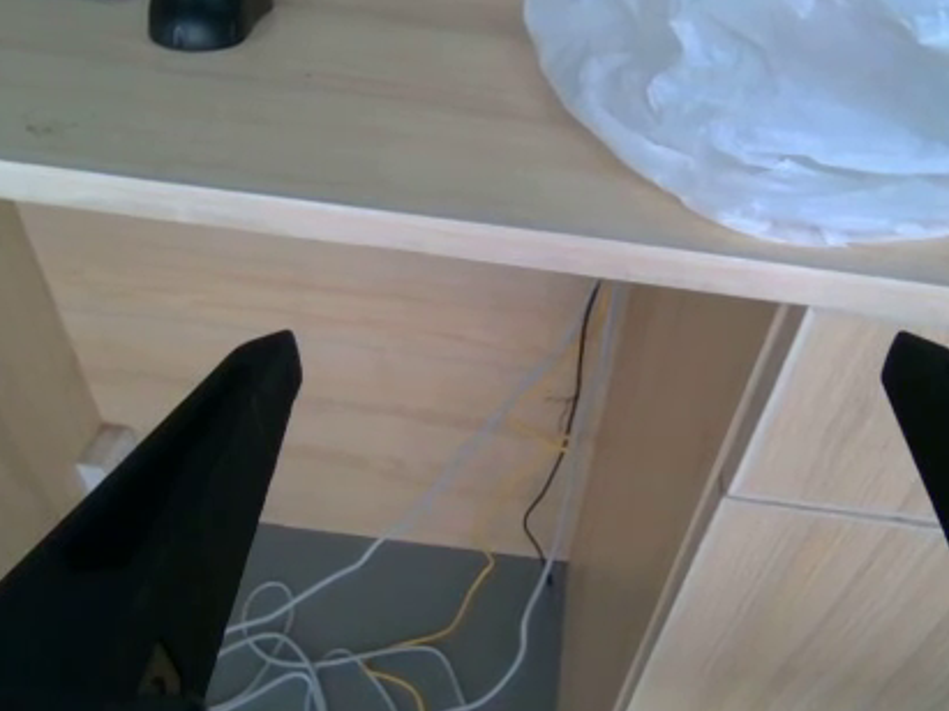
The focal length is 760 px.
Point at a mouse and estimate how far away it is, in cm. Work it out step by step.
Position in the image: (211, 3)
Endpoints: (151, 5), (271, 5)
Apparent size = 271 - 151 = 120 px
True size: about 6.5 cm
Distance = focal length * true size / apparent size = 760 * 6.5 / 120 = 41.2 cm
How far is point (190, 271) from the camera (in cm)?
90.3
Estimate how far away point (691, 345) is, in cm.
50.8
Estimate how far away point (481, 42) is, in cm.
43.1
